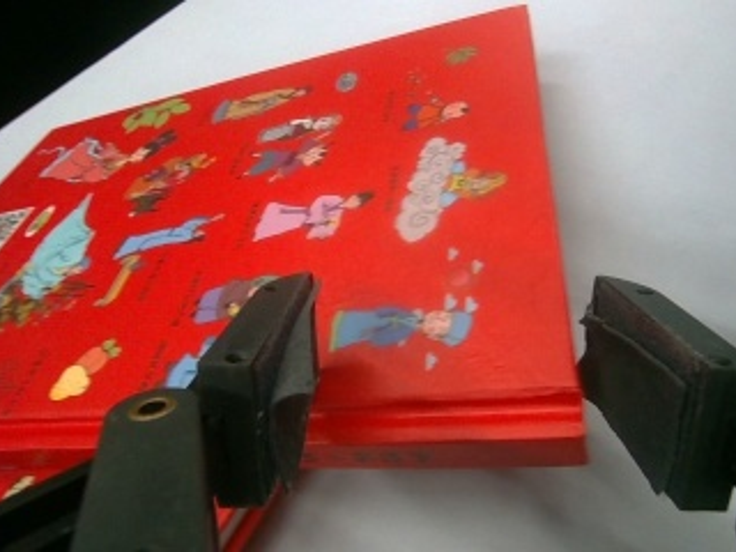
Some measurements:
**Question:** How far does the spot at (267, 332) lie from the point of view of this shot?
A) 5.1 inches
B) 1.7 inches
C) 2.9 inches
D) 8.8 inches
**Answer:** C

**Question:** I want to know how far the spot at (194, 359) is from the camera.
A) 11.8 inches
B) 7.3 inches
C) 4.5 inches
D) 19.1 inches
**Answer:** C

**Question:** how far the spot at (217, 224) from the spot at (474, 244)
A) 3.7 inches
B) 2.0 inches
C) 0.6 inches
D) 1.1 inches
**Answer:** A

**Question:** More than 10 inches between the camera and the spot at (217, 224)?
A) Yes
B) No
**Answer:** B

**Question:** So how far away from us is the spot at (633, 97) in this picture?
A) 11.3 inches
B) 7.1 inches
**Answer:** B

